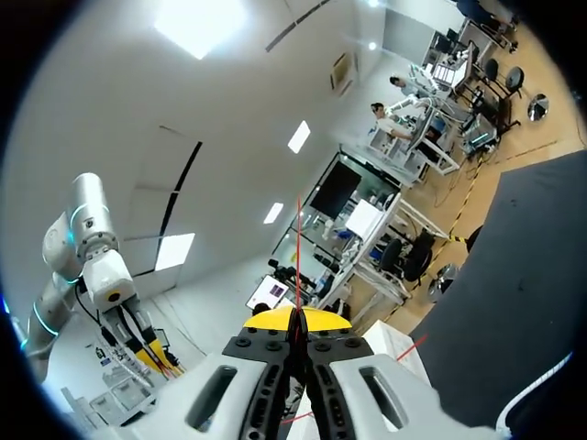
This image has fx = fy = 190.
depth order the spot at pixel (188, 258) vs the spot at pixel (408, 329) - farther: The spot at pixel (188, 258).
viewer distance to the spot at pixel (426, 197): 2.87 metres.
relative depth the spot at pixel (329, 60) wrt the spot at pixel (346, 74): -0.74 metres.
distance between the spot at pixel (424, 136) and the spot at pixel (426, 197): 1.25 metres.
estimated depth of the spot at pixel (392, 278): 2.18 metres.
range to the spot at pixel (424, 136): 2.02 metres.
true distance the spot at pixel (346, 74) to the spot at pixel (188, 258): 4.74 metres.
